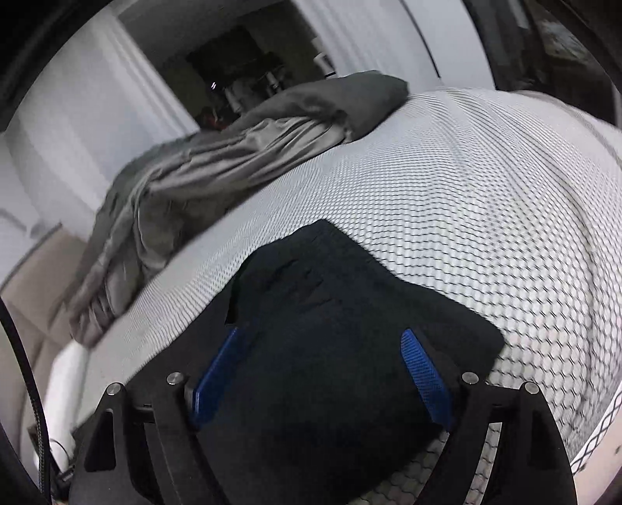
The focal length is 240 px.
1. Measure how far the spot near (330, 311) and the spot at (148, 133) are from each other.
169.6 centimeters
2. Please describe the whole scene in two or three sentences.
A piece of black fabric lies on a bed with a pale, textured cover, directly in front of two dark gripper fingers. Further back on the bed is a bunched grey blanket or similar cloth, with a beige padded surface to the left. White curtains hang in the background, with a dark area visible between them.
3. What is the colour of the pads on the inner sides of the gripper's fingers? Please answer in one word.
Blue
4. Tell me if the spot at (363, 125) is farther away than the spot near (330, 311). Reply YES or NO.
YES
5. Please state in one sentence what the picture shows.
The picture shows a gripper positioned over a piece of black fabric on a bed, with a crumpled grey cloth lying further back.
